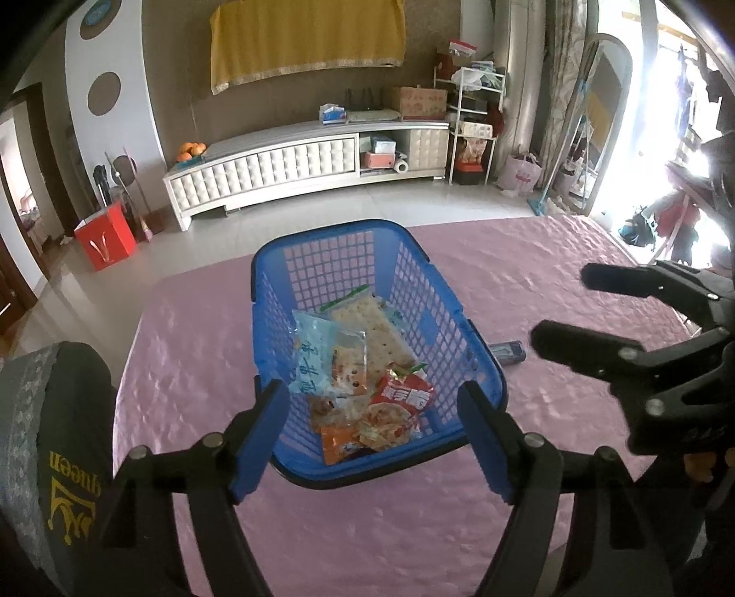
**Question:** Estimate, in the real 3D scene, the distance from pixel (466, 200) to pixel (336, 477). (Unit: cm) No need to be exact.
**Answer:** 171 cm

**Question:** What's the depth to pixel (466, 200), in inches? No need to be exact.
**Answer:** 61 in

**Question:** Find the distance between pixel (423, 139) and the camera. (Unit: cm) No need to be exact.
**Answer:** 147 cm

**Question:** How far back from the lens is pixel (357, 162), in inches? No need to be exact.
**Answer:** 58 in

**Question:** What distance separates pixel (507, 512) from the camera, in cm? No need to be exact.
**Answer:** 22 cm

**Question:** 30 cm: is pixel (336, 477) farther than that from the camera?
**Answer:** No

